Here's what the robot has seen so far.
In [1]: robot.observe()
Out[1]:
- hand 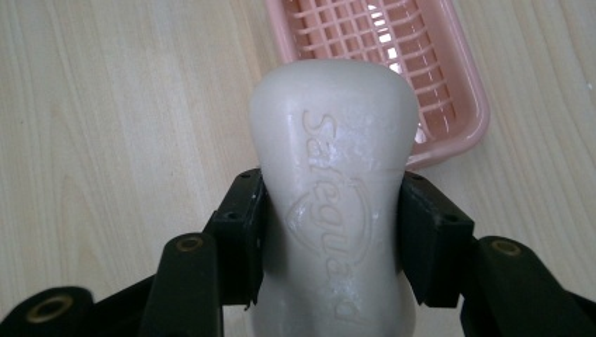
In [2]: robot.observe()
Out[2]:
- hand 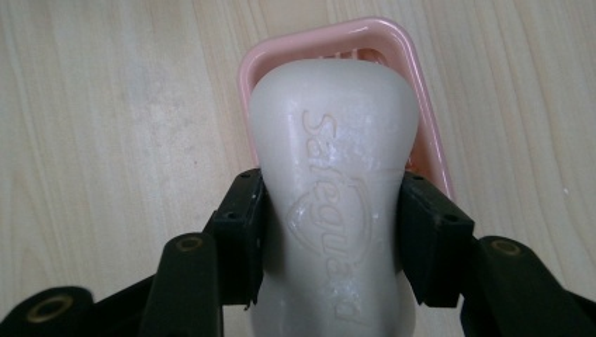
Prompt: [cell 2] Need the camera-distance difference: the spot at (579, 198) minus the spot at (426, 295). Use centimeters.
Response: 9.5 cm behind.

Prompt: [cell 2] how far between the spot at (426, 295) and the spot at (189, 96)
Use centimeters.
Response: Just about 15.5 cm.

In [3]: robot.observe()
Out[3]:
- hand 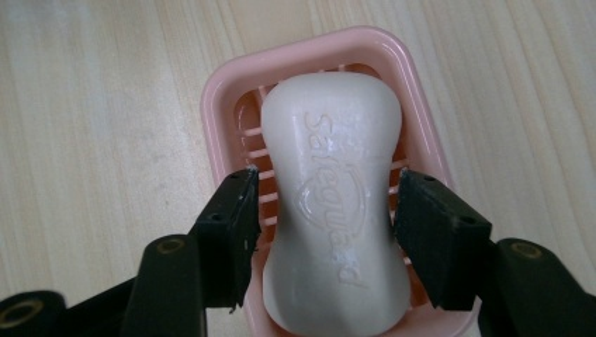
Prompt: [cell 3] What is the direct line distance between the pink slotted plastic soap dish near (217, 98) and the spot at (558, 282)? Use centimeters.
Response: It comes to 11.0 cm.

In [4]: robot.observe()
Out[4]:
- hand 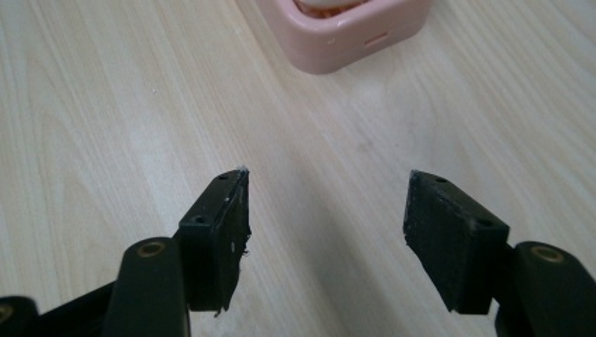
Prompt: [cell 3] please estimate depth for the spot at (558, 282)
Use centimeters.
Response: It's about 5.6 cm away.

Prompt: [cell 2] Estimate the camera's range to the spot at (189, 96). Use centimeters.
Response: That's 17.4 cm.

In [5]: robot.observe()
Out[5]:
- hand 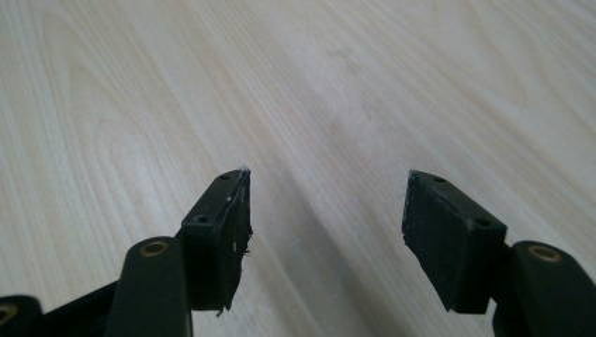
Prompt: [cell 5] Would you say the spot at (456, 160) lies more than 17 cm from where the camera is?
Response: No

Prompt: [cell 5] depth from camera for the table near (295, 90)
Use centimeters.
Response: Roughly 14.6 cm from the viewpoint.

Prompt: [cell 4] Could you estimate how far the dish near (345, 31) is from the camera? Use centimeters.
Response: Its depth is about 14.2 cm.

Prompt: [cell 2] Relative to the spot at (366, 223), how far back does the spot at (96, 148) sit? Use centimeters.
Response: The spot at (96, 148) sits 9.9 cm further back.

